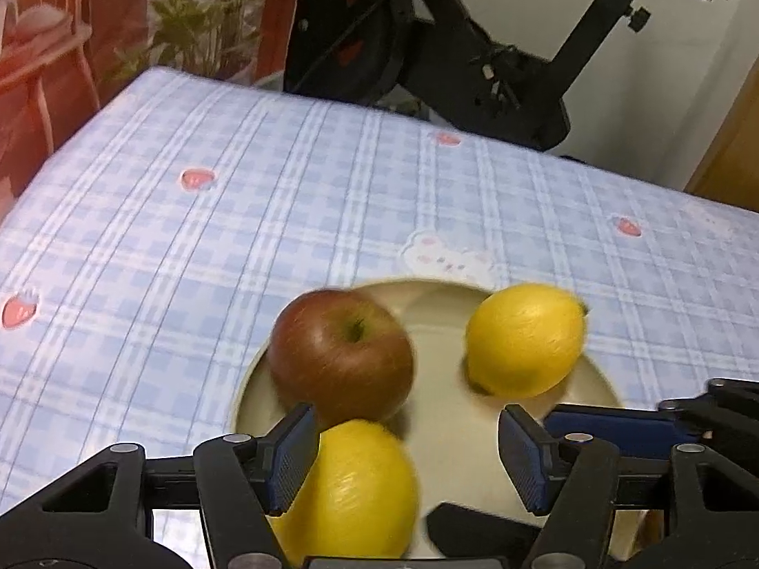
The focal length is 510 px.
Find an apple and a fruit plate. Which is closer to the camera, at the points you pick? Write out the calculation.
Apple: pixel (340, 354), depth ≈ 19.6 cm
Fruit plate: pixel (444, 425), depth ≈ 24.5 cm
Depths: 19.6 < 24.5
Answer: apple
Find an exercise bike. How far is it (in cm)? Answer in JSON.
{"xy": [360, 40], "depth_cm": 107.3}
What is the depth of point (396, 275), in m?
0.314
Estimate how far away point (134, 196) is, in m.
0.313
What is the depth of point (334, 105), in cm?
45.7
